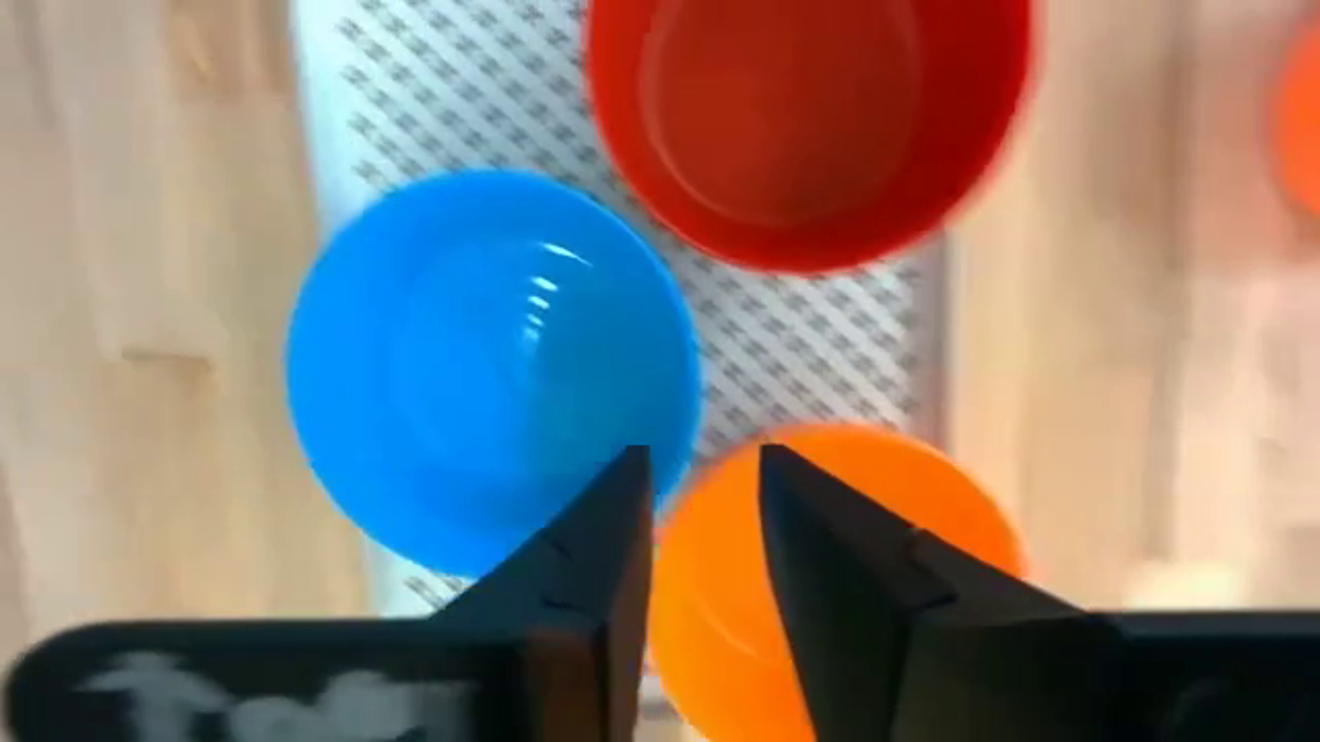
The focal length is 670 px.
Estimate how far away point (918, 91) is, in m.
0.223
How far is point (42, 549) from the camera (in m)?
0.268
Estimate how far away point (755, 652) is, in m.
0.255
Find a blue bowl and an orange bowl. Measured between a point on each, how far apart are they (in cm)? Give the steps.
Blue bowl: pixel (485, 361), depth ≈ 24.2 cm
Orange bowl: pixel (716, 584), depth ≈ 25.3 cm
Offset across the image ≈ 11.9 cm
Depth offset = 25.3 - 24.2 = 1.1 cm
Distance = sqrt(offset across the image^2 + depth offset^2) = sqrt(11.9^2 + 1.1^2) = 12.0 cm
